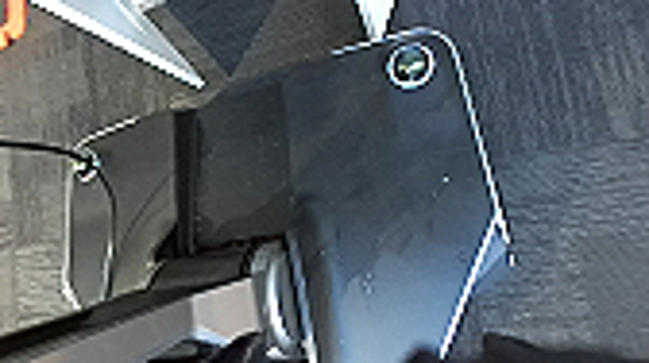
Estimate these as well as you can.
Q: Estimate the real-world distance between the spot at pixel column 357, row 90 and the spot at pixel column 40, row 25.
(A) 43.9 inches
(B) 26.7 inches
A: A
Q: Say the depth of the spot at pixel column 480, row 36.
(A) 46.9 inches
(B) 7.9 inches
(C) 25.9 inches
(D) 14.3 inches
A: C
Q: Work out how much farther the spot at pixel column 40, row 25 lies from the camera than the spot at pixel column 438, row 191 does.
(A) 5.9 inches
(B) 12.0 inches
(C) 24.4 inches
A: C
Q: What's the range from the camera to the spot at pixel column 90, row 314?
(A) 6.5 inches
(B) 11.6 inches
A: B
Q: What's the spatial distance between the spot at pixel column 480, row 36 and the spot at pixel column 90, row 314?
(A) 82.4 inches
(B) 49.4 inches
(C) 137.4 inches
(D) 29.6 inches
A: D
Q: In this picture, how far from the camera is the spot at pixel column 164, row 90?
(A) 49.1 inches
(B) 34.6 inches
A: B
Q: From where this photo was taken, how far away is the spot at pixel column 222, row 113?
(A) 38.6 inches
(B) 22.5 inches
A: B
